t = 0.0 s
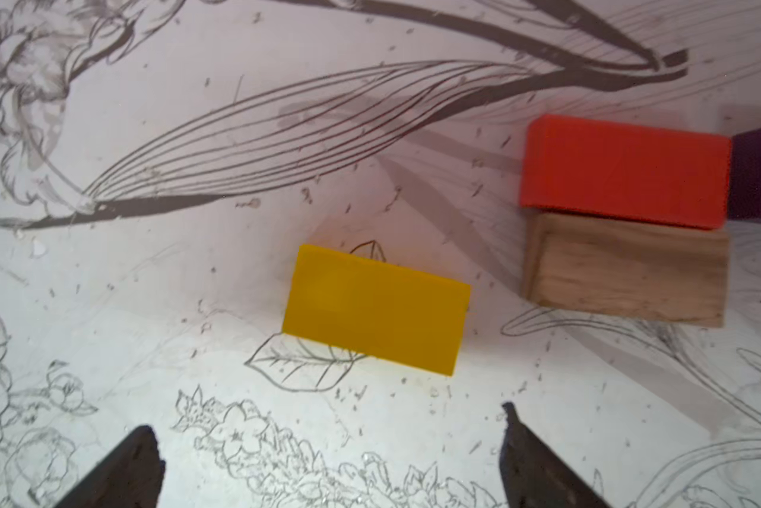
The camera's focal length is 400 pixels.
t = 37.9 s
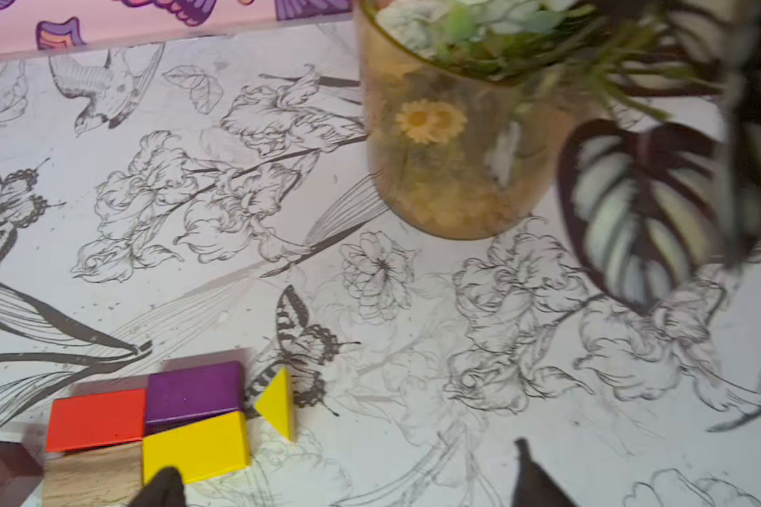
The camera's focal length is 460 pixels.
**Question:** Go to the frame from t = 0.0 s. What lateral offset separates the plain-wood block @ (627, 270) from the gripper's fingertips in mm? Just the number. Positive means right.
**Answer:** +99

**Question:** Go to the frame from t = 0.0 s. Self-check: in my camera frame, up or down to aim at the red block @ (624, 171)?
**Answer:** up

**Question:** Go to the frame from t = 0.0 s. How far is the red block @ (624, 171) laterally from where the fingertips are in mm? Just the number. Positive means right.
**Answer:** +98

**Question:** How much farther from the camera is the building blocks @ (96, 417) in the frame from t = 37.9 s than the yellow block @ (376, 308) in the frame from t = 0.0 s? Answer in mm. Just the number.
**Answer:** 156

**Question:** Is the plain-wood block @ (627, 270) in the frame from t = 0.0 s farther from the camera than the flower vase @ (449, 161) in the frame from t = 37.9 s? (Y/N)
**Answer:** N

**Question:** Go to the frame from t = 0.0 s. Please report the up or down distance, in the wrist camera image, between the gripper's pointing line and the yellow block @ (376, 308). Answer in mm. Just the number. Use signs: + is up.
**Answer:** +2

